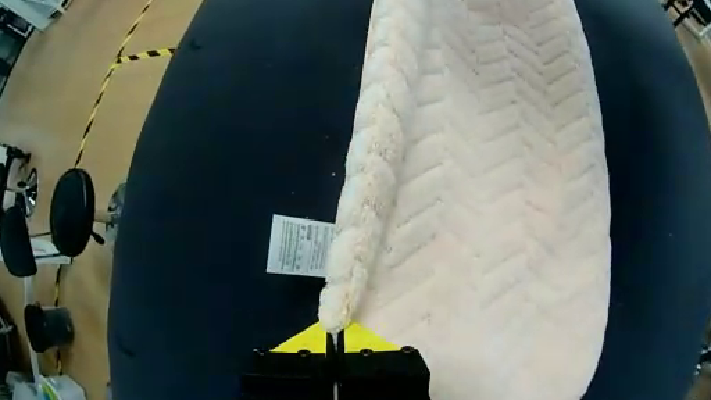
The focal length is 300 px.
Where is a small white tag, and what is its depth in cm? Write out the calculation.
Pixel: (299, 239)
Opposite edges: (296, 273), (303, 218)
Apparent size = √((303 - 296)² + (273 - 218)²) = 55 px
True size ≈ 3.2 cm
Distance from the camera = focal length × true size / apparent size = 300 × 3.2 / 55 = 17.5 cm
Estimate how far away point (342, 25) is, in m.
0.191
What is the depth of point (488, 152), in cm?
16.2
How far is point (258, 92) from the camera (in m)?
0.192
